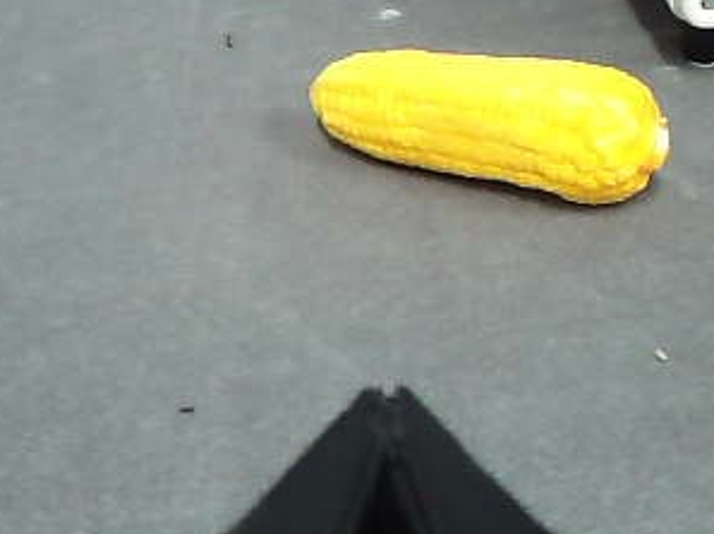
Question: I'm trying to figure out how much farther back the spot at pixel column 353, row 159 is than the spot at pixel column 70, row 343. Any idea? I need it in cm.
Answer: 6.9 centimeters

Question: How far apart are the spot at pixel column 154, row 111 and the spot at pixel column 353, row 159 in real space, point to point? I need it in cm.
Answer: 9.7 centimeters

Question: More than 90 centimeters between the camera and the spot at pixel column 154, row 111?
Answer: no

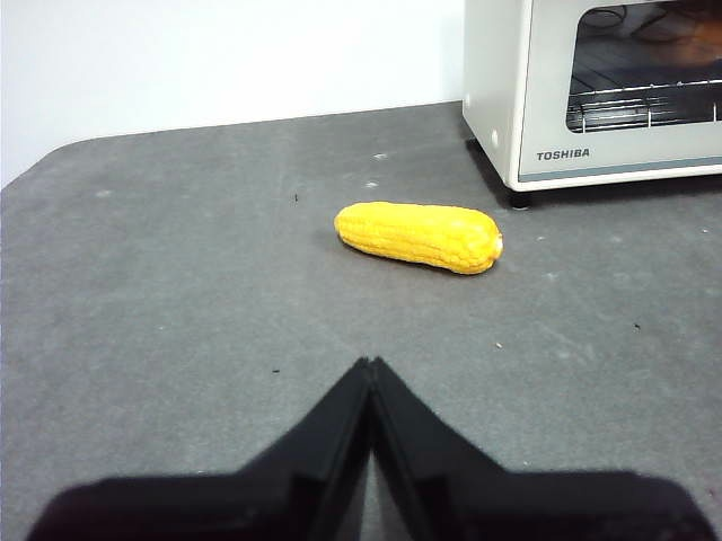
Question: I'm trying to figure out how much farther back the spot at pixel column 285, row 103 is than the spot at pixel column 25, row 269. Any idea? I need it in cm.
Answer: 29.5 centimeters

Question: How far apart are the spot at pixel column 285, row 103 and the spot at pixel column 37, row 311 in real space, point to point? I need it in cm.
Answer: 45.5 centimeters

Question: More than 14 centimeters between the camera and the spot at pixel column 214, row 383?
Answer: yes

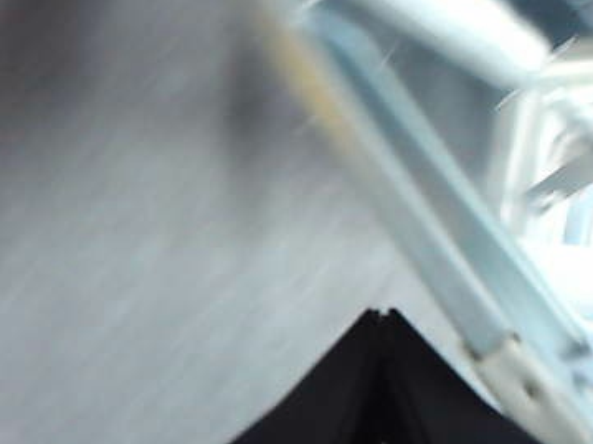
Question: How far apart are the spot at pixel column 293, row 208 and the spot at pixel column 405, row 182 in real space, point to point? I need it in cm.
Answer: 12.4 centimeters

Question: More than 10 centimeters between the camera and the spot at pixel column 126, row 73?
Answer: yes

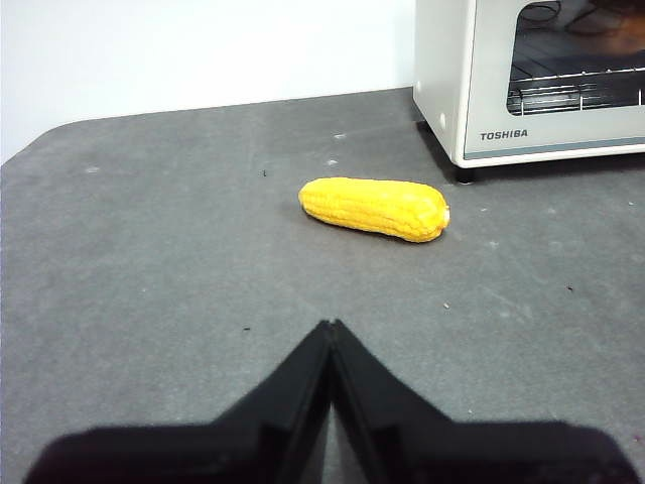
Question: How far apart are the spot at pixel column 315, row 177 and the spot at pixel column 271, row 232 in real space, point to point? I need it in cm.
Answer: 10.9 centimeters

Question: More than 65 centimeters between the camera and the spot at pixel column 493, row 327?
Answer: no

